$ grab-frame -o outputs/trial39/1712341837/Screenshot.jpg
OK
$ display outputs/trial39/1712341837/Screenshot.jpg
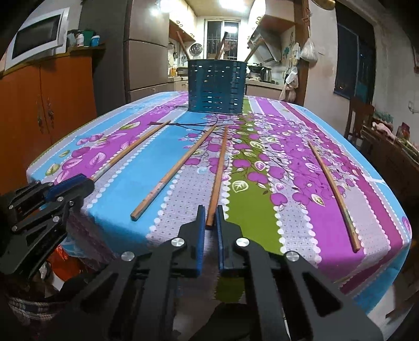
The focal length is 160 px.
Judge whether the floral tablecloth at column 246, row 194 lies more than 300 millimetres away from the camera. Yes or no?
no

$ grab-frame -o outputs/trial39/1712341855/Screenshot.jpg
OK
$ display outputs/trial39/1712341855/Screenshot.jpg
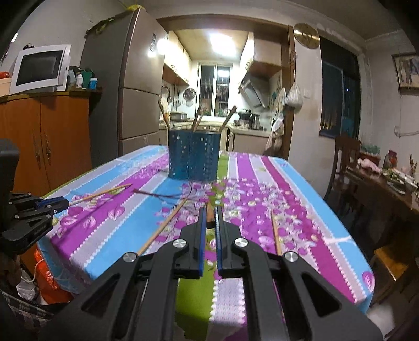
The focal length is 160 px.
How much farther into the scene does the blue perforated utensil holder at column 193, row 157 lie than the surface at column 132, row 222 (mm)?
172

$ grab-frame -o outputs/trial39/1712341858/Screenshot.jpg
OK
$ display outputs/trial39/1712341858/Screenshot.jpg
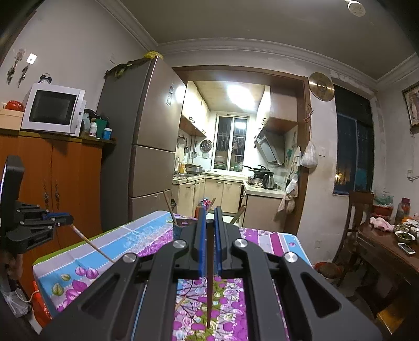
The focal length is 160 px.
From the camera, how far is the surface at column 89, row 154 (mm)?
819

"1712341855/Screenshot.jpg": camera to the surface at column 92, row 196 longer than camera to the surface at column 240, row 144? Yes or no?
no

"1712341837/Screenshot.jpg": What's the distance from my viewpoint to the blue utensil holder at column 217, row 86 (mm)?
353

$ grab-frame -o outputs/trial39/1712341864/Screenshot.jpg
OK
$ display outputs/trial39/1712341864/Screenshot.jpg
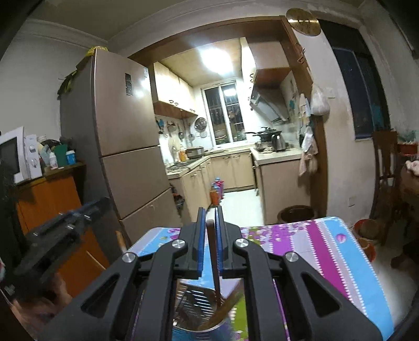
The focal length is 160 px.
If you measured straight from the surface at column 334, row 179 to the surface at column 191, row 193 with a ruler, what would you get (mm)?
1533

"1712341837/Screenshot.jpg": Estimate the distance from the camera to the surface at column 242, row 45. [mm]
2664

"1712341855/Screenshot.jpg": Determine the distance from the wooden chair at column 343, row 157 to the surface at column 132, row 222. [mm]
2126

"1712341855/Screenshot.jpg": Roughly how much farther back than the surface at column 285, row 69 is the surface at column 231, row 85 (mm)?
1978

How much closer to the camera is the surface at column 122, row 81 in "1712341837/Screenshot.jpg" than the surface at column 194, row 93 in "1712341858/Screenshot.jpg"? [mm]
1692

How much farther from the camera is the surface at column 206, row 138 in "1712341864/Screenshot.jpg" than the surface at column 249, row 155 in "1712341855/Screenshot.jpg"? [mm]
2597

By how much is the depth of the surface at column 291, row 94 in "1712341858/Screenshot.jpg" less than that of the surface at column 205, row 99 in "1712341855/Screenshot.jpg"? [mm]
1891

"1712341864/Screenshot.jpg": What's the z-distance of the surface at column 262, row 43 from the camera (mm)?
1173

